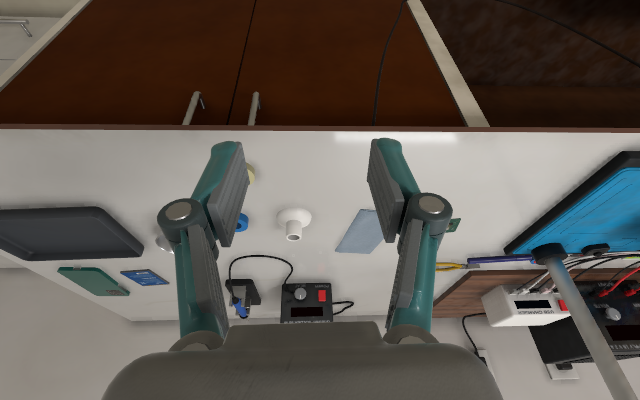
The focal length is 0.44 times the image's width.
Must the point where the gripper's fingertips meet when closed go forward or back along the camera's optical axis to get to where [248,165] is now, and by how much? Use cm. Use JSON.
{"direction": "forward", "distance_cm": 20.9}

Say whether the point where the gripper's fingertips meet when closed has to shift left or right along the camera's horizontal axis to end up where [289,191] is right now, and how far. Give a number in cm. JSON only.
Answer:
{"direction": "left", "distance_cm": 3.5}

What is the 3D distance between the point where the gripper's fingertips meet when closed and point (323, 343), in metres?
0.088

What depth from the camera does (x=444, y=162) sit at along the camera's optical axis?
0.356 metres

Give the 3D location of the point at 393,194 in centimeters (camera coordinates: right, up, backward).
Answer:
(2.7, 0.2, -10.7)

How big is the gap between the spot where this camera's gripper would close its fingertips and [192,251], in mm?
64

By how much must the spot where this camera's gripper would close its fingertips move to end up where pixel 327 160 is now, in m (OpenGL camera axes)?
(0.015, 0.035, -0.211)

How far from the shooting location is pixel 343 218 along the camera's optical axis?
454 millimetres

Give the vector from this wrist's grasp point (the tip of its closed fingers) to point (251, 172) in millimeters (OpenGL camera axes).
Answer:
(-75, 21, -211)

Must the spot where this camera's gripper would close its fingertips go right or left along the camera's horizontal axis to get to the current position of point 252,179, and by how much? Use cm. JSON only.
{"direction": "left", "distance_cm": 7.7}

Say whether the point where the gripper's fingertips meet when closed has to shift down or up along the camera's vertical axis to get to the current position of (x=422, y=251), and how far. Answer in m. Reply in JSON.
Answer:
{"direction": "down", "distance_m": 0.027}

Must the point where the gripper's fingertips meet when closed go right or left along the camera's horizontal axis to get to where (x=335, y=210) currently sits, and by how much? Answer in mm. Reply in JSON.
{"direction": "right", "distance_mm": 29}

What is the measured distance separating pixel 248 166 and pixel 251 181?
0.023 metres

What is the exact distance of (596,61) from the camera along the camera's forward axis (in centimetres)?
105.7

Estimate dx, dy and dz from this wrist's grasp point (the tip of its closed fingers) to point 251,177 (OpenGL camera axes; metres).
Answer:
(-0.077, 0.016, -0.218)

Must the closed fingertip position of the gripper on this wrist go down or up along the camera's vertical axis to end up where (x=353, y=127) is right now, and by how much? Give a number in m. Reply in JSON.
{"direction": "up", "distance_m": 0.067}

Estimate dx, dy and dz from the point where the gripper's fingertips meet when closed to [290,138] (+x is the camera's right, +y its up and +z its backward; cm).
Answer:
(-2.6, 5.5, -18.1)

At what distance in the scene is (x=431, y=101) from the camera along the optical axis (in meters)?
0.524
